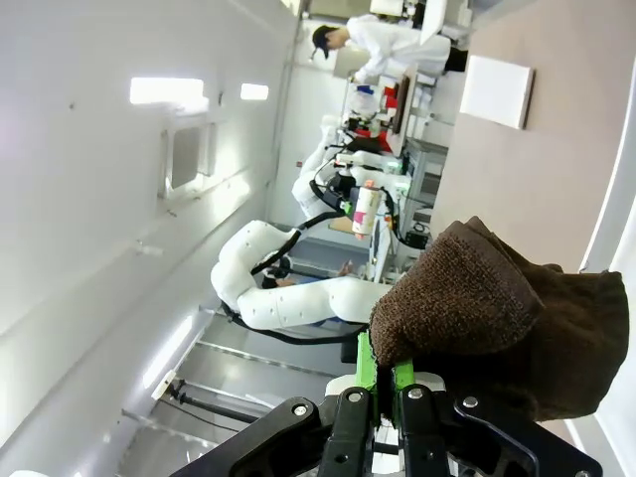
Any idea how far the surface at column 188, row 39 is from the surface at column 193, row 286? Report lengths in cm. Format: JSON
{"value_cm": 248}
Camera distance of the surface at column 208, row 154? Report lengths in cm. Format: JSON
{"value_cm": 343}
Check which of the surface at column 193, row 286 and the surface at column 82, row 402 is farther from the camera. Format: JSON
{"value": "surface at column 193, row 286"}
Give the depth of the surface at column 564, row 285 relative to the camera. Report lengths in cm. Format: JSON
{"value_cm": 13}
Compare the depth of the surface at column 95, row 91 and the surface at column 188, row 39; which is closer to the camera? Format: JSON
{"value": "surface at column 95, row 91"}
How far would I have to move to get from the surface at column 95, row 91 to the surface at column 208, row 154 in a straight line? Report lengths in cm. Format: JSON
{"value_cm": 175}
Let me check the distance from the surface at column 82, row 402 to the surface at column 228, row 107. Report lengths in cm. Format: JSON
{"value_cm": 314}
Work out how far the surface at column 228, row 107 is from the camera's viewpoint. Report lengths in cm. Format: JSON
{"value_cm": 364}
